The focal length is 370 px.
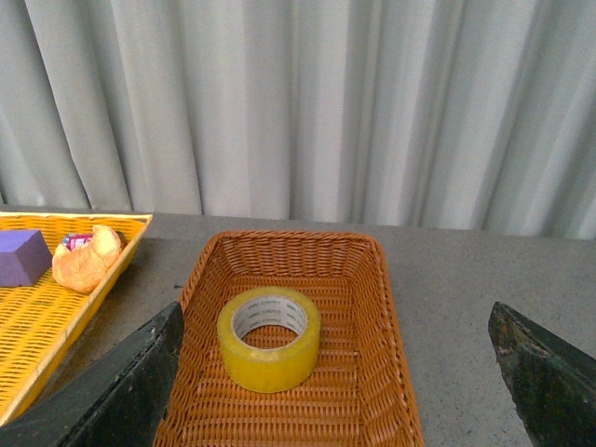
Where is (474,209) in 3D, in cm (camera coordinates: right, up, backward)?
(32.1, 3.5, -67.3)

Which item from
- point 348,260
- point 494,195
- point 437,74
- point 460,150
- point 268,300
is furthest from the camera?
point 494,195

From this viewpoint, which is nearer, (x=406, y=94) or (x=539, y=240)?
(x=406, y=94)

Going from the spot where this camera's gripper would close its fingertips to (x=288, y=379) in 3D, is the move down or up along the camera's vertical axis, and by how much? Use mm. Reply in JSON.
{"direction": "down", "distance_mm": 129}

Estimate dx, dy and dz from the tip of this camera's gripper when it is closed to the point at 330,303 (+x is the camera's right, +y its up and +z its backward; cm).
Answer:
(3.4, -7.7, -39.1)

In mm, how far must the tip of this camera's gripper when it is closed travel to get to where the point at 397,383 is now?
266

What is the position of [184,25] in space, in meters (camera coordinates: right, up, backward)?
(-0.175, 0.312, -0.567)

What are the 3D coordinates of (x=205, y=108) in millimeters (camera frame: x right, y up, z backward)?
(-158, 203, -628)

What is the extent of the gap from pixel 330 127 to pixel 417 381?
1.339 feet

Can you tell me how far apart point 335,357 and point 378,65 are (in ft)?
1.50

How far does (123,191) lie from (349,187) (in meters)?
0.44

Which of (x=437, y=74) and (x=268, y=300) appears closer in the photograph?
(x=268, y=300)

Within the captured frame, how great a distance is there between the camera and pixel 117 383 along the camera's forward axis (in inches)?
2.72

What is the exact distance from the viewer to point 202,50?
0.58m

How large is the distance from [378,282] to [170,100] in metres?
0.44

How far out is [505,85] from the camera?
0.56 m

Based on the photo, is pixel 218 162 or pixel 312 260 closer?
pixel 312 260

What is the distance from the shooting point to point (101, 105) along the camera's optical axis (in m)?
0.63

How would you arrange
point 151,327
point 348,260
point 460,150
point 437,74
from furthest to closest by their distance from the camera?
point 460,150, point 437,74, point 348,260, point 151,327

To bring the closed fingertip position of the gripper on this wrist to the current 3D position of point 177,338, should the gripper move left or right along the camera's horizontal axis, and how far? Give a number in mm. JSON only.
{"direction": "left", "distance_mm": 39}

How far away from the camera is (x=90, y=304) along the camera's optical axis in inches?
16.99

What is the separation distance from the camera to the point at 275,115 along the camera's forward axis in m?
0.61

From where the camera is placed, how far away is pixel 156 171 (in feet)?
2.20

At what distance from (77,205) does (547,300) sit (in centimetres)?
83.3

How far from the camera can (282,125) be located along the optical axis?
0.63 metres

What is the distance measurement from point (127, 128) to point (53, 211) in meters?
0.24

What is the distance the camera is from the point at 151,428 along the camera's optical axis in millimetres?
83
